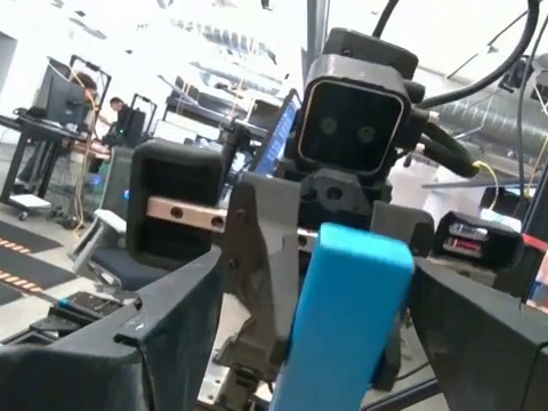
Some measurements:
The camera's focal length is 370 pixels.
(1) Need depth of pixel 66,265 from the camera. (Unit: centimetres)
Solution: About 301cm.
(2) I want to know how far pixel 93,274 is from the camera. (Unit: centimetres)
Solution: Pixel 93,274 sits about 202cm away.
(3) Range to pixel 90,238 in centimetres?
Solution: Close to 197cm.
(4) need distance pixel 212,232 to pixel 66,265
(Unit: centimetres)
Solution: It comes to 331cm.
(5) Pixel 90,238 is how far from pixel 73,33 in centimetres?
Solution: About 413cm.
